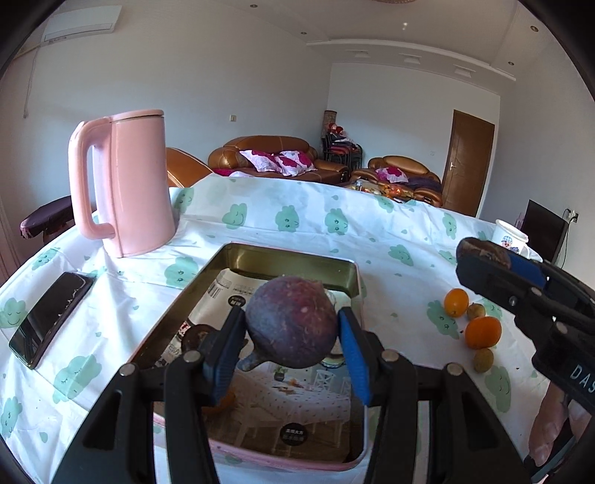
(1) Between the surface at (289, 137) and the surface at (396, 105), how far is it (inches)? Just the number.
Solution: 90.6
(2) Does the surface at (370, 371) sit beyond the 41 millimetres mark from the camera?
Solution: yes
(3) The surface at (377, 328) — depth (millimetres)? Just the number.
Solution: 218
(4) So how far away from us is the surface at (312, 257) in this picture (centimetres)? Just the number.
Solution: 24.7
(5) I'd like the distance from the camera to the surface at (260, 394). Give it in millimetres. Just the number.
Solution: 147
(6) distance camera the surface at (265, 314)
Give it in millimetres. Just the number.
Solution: 101
